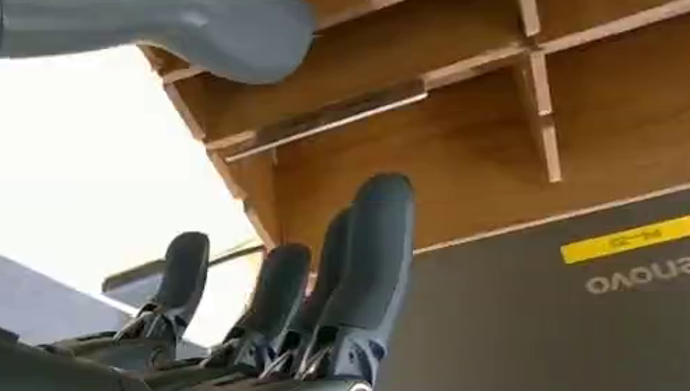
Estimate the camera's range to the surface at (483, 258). around 345 mm
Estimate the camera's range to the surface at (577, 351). around 286 mm
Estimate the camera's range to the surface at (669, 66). around 216 mm
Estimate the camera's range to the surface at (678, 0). around 167 mm
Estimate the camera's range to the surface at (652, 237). around 315 mm
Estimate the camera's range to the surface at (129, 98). around 330 mm
